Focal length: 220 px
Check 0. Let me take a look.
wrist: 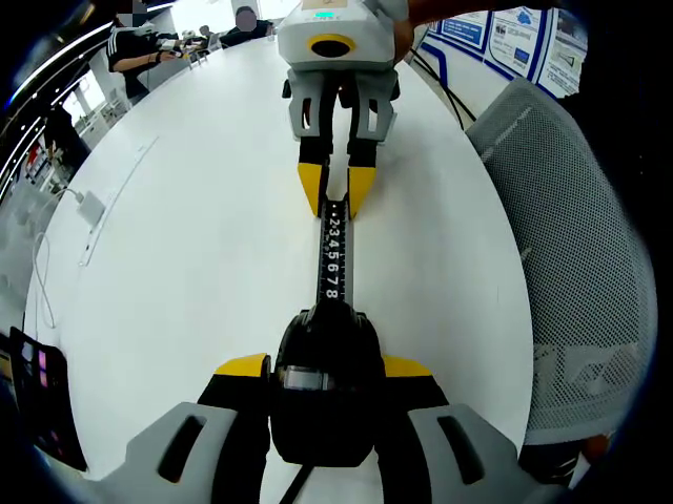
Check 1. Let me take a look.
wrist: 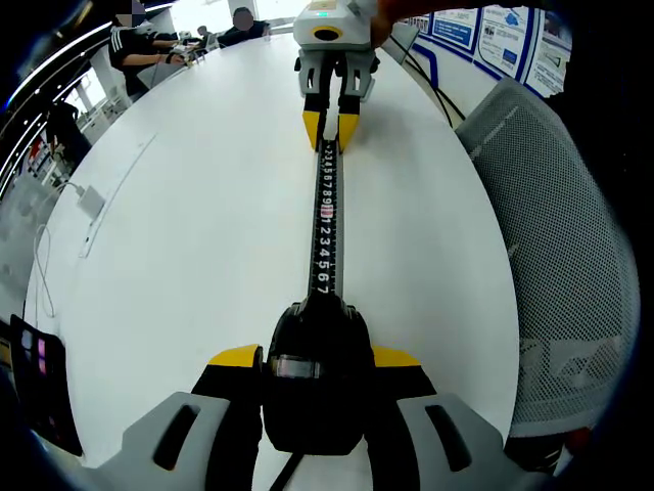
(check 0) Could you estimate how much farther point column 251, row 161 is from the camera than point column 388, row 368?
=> Around 15.5 cm.
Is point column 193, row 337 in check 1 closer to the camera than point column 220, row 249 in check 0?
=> Yes.
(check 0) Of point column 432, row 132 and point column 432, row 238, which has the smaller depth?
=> Point column 432, row 238.
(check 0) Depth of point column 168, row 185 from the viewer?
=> Around 24.1 cm.
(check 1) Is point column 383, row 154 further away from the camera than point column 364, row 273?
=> Yes.
